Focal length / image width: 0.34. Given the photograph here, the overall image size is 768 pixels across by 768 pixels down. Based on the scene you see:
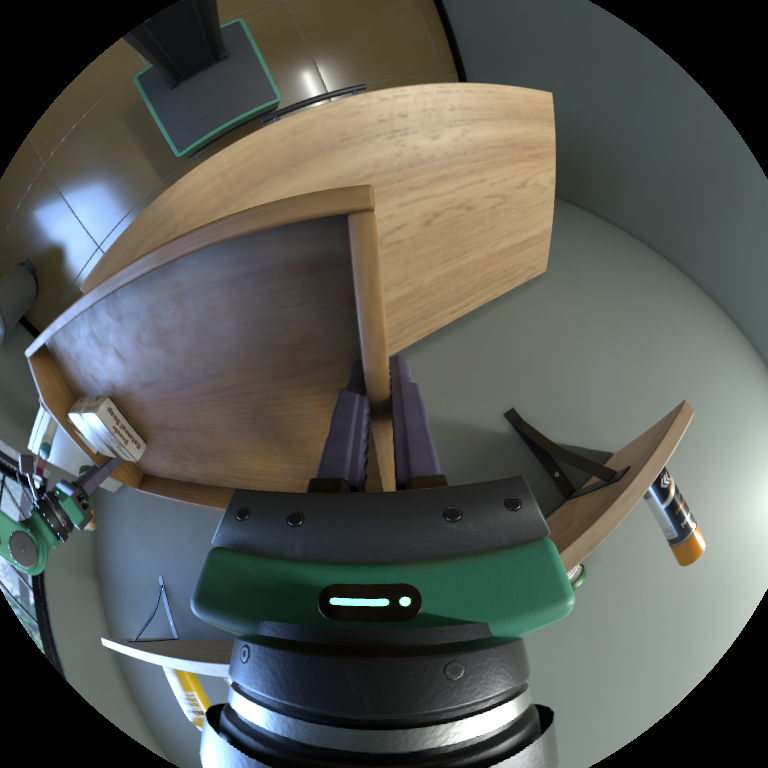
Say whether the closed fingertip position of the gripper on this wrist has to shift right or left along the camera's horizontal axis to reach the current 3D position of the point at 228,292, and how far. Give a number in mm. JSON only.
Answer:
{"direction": "left", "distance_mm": 94}

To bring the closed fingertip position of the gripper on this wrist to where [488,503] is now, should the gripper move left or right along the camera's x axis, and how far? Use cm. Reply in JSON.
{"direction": "right", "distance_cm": 2.7}

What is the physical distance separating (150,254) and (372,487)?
0.976 ft

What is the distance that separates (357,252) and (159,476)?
0.48m

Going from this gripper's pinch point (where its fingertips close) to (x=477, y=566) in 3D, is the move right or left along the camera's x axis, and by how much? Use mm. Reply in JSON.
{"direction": "right", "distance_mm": 20}

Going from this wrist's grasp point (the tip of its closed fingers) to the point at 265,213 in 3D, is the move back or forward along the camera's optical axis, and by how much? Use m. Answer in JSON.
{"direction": "back", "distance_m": 0.087}

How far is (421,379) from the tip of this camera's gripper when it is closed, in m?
0.34

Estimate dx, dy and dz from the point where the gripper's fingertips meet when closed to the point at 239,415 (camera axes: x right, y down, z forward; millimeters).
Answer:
(-126, 37, 39)

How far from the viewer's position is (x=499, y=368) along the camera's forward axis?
0.47 metres

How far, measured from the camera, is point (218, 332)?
0.502ft

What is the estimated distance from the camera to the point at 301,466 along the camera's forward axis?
0.851 feet

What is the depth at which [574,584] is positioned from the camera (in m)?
0.17

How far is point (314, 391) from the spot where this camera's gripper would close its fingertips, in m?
0.06

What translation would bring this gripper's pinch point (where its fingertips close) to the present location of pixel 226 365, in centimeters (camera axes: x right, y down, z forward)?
(-11.6, -0.4, 0.3)

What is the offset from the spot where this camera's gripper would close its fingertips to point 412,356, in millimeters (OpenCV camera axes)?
(61, -48, 372)

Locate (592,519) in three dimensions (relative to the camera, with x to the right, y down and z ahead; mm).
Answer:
(182, 119, 156)

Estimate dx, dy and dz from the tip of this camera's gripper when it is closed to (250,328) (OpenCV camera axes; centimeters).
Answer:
(-8.5, -2.7, -1.5)

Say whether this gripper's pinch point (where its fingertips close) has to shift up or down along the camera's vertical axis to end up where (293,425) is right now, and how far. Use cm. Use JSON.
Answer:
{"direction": "down", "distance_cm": 4.5}

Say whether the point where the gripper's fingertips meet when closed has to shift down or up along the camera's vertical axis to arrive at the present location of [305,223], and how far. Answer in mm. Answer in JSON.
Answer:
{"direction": "up", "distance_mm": 74}

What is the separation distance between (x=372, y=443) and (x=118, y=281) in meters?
0.23
